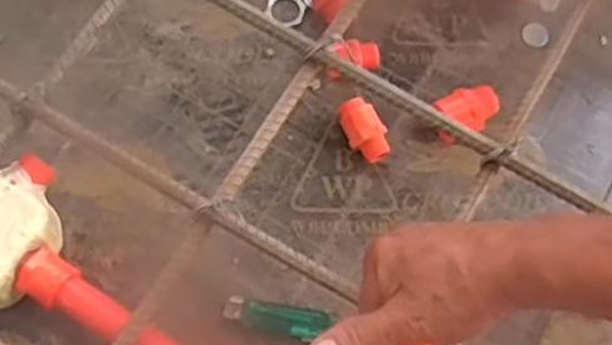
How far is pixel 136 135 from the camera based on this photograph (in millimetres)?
597

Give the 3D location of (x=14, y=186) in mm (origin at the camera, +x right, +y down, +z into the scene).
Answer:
(-208, 10, 539)

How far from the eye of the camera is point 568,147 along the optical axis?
617mm

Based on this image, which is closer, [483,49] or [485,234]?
[485,234]

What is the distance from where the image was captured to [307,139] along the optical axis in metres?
0.604

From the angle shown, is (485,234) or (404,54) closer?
(485,234)

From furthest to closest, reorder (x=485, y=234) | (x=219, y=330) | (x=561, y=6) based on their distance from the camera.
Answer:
(x=561, y=6), (x=219, y=330), (x=485, y=234)

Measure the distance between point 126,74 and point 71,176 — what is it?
0.308 ft

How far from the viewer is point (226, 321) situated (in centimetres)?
55.0

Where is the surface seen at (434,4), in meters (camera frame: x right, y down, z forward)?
(0.108, -0.142, 0.641)

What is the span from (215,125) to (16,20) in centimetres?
18.4

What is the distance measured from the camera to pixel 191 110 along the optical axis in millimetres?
607

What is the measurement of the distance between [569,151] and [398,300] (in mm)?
273

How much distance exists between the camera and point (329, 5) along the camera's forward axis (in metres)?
0.603

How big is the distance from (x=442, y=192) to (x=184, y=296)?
215 millimetres

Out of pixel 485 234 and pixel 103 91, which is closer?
pixel 485 234

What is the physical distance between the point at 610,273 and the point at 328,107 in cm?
30.5

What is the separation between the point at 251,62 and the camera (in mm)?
621

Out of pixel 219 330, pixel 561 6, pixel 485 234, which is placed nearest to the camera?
pixel 485 234

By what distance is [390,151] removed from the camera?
59.9cm

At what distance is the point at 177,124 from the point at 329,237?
5.95 inches

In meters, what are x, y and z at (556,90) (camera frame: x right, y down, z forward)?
(0.205, -0.068, 0.624)

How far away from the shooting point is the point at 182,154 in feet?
1.954
